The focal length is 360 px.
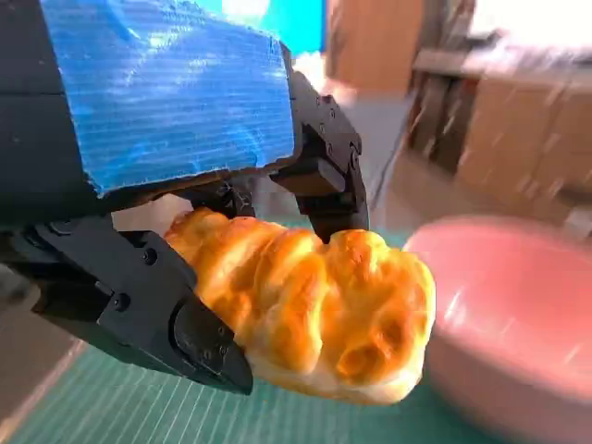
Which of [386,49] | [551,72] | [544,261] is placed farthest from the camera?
[386,49]

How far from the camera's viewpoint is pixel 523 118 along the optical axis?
196.0cm

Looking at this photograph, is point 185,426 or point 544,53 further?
point 544,53

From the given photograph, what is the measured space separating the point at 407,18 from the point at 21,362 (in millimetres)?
3036

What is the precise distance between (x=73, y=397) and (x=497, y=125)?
2.43 meters

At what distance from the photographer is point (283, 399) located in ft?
0.85

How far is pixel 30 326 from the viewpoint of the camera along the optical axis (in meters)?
0.30

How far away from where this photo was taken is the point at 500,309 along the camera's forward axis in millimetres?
323

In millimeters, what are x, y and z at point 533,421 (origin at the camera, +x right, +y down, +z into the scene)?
(126, 104, 190)

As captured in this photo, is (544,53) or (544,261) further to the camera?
(544,53)

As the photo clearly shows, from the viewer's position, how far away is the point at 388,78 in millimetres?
2838

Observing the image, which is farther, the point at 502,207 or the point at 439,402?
the point at 502,207

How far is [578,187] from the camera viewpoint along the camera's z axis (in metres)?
1.69

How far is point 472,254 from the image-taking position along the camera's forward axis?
0.33 m

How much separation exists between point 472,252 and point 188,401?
0.27 metres

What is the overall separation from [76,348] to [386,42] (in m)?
2.98

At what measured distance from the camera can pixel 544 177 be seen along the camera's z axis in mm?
1852

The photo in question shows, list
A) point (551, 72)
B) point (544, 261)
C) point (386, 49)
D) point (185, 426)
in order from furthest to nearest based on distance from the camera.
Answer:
point (386, 49), point (551, 72), point (544, 261), point (185, 426)

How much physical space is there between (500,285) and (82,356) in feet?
1.19

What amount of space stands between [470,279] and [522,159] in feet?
6.61

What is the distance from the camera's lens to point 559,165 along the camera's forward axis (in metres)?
1.77

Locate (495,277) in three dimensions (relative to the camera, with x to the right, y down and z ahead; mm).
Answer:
(185, 49, 333)

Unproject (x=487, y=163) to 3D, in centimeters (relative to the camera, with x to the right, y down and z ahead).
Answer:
(119.3, -37.8, 223.7)
